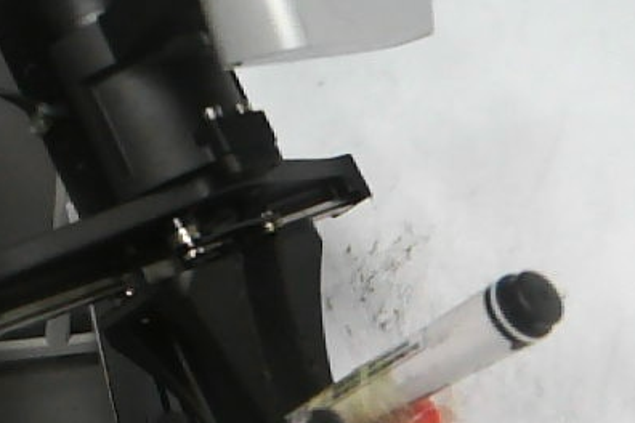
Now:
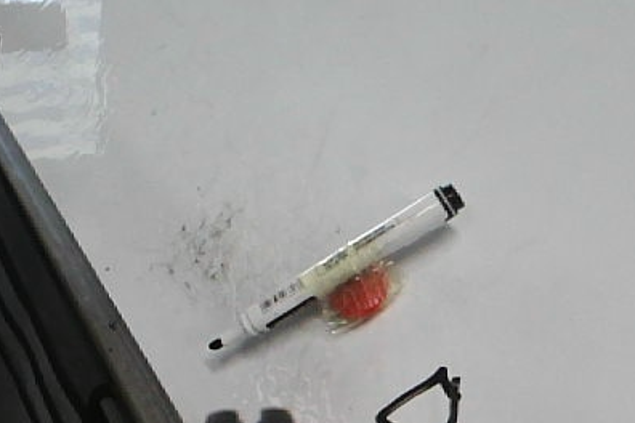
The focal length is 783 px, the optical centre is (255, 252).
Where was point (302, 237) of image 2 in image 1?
hidden
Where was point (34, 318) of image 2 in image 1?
hidden
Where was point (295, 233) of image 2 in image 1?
hidden
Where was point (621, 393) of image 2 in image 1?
out of view
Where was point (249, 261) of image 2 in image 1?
[433, 314]
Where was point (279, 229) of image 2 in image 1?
[479, 277]
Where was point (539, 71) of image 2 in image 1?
out of view
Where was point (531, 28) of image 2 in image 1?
out of view
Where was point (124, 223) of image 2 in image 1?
hidden
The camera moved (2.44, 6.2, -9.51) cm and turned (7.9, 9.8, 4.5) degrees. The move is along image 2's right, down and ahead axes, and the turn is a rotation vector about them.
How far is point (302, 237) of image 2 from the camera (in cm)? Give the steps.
In image 1: hidden, so can't triangulate
Depth ~ 41.3 cm
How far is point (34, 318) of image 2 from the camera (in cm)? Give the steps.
In image 1: hidden, so can't triangulate
Depth ~ 65.7 cm
